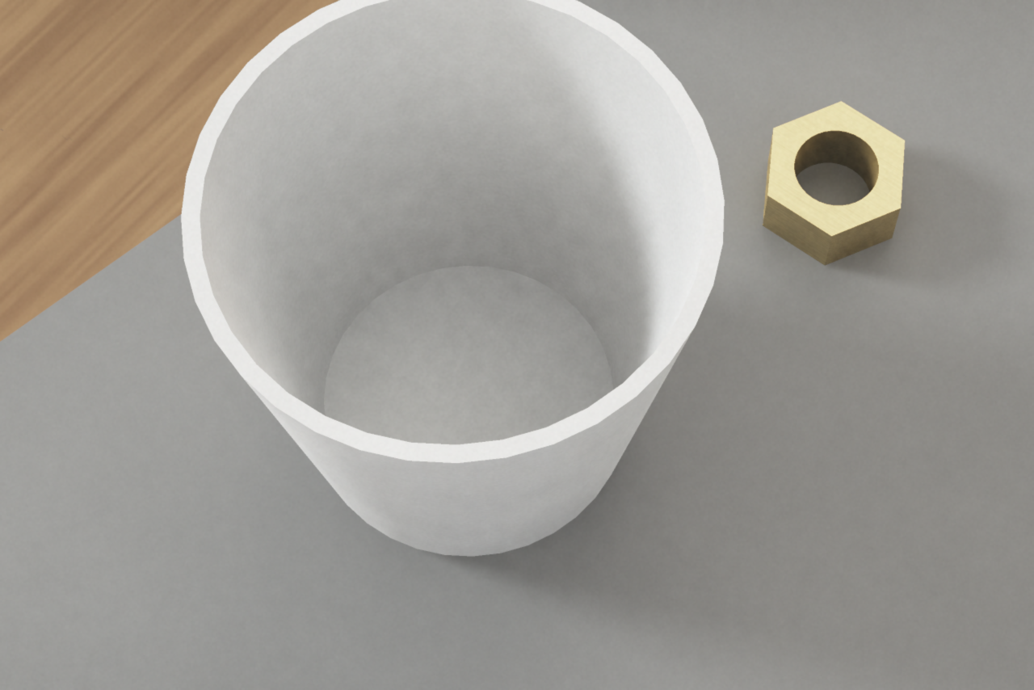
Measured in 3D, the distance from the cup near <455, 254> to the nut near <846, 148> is 8.1 cm.
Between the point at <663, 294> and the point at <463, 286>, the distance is 6.4 cm.
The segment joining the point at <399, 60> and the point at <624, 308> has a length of 6.6 cm.
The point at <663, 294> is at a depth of 43.2 cm.
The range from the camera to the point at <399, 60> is 43.1 cm.
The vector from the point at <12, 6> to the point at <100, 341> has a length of 8.0 cm.
